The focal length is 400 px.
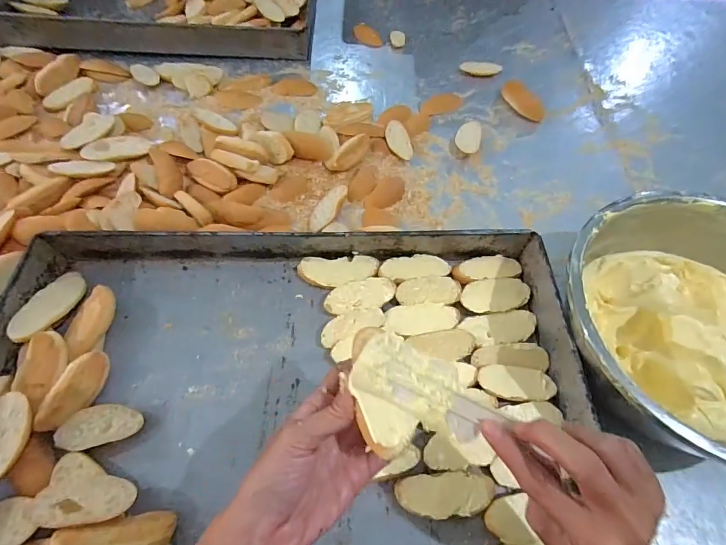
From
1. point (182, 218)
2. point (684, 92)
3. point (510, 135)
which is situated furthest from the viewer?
point (684, 92)

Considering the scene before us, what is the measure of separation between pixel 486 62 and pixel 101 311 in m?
0.76

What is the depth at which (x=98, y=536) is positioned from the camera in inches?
13.66

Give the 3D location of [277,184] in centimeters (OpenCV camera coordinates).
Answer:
(-12.6, -13.0, 59.2)

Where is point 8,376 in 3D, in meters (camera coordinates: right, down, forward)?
(-0.377, 0.111, 0.427)

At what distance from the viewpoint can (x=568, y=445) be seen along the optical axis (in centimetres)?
23.7

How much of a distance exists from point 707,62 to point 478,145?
59.6 centimetres

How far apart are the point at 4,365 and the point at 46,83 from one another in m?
0.53

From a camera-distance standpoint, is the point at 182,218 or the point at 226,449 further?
the point at 182,218

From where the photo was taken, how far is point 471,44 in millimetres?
815

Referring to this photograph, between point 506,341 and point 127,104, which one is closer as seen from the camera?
point 506,341

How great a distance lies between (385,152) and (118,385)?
485 millimetres

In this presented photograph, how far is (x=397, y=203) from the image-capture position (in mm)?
591

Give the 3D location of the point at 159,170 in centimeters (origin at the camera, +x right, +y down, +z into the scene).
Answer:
(-29.6, -14.8, 58.5)

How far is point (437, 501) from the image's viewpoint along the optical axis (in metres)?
0.39

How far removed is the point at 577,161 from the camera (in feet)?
2.10

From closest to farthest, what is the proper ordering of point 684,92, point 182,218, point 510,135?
point 182,218, point 510,135, point 684,92

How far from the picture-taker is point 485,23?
2.802ft

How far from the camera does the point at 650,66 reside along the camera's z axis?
2.749 ft

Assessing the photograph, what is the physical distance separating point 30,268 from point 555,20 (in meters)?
1.04

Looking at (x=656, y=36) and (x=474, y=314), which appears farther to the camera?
(x=656, y=36)

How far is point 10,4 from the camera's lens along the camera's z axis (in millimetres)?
782

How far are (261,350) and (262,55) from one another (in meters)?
0.60
